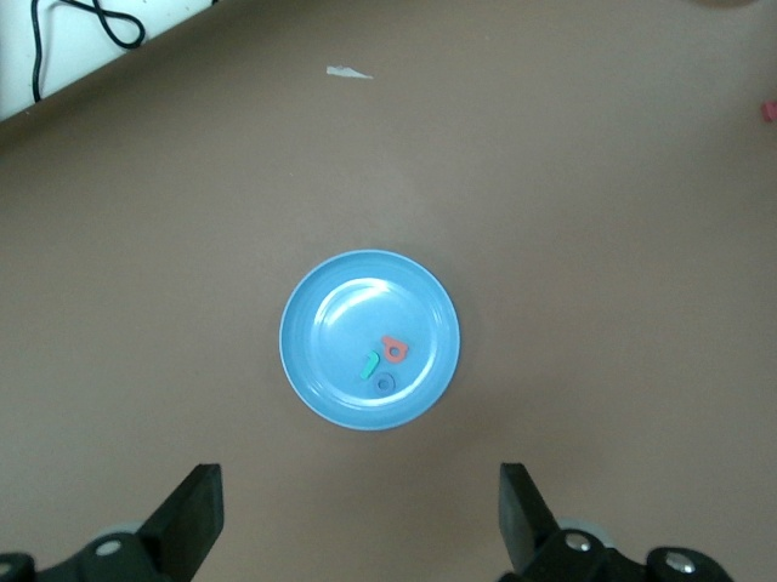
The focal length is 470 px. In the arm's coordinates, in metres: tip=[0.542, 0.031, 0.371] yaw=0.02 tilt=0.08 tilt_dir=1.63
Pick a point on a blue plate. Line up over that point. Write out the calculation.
Blue plate: pixel (368, 324)
Going straight down, the gripper lands at: (385, 349)
Error right in the image ≈ -0.019 m
Error up in the image ≈ 0.028 m
Image right, in the arm's axes = (cos(yaw), sin(yaw)) = (cos(0.02), sin(0.02)) = (1.000, 0.020)
Image up, in the arm's axes = (-sin(yaw), cos(yaw)) = (-0.020, 1.000)
Move = error right * image right + error up * image up = -0.019 * (1.000, 0.020) + 0.028 * (-0.020, 1.000) = (-0.020, 0.028) m
New position = tip + move = (0.542, 0.031) + (-0.020, 0.028) = (0.522, 0.059) m
Length of the move = sqrt((-0.020)^2 + 0.028^2) = 0.034 m
Already lined up (within 0.02 m)? 0.034 >= 0.02, so no
